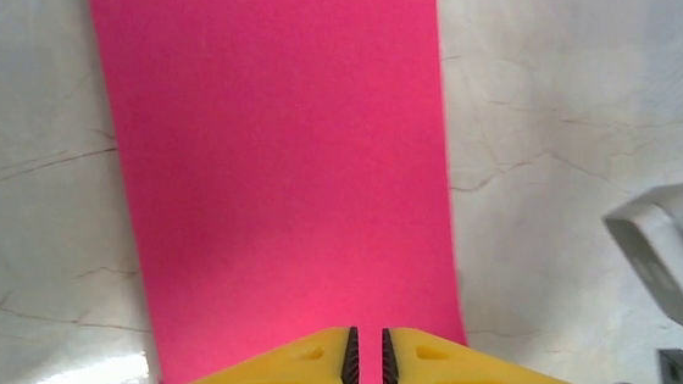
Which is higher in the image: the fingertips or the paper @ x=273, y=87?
the paper @ x=273, y=87

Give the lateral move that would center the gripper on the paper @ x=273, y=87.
2.4 cm to the left

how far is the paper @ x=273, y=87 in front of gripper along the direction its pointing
5.2 cm

